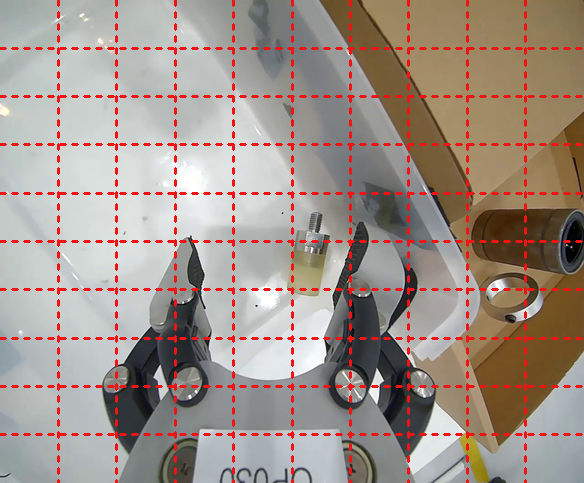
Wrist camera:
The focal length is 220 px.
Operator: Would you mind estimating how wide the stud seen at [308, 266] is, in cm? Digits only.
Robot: 2.3
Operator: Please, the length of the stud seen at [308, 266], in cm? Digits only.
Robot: 6.1
